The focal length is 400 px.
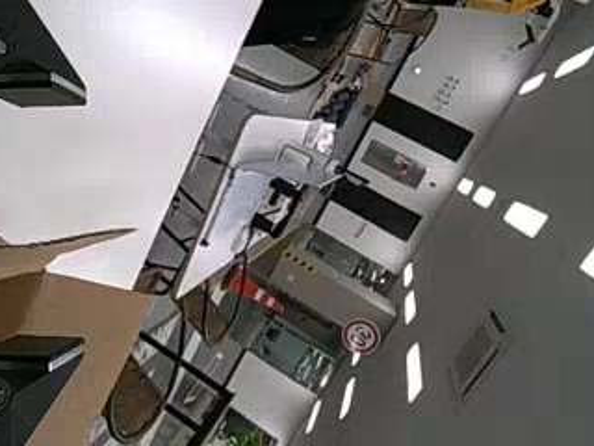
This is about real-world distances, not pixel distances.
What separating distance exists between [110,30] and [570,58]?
8.531 meters

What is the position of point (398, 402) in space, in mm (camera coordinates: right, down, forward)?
(1336, 2400, 5471)

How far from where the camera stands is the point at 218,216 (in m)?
1.122

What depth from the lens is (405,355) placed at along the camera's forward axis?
20.565ft

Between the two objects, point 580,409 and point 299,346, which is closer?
point 580,409

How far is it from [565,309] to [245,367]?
10276 mm

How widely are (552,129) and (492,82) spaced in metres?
4.089

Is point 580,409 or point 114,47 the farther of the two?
point 580,409

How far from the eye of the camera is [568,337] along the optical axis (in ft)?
9.712

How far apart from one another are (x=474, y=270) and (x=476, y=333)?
155.1 cm

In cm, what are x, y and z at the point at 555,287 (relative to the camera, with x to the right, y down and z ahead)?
(214.9, 53.7, 350.8)

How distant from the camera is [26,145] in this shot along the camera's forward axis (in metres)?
0.319

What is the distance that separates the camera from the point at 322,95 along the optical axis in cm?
460.0

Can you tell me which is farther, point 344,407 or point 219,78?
point 344,407

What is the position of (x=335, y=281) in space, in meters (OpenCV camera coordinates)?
(0.758, 1.207, 8.367)

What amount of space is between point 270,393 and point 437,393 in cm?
800.8

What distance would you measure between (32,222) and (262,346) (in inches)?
514.16

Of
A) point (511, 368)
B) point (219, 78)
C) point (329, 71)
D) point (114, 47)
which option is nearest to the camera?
point (114, 47)

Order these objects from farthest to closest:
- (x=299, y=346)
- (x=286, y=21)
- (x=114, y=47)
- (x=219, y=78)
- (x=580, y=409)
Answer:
(x=299, y=346) → (x=580, y=409) → (x=286, y=21) → (x=219, y=78) → (x=114, y=47)

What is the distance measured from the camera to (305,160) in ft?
4.650

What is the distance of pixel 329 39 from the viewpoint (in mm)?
1099

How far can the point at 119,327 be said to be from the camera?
0.880 ft

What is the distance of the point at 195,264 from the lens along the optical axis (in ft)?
3.897
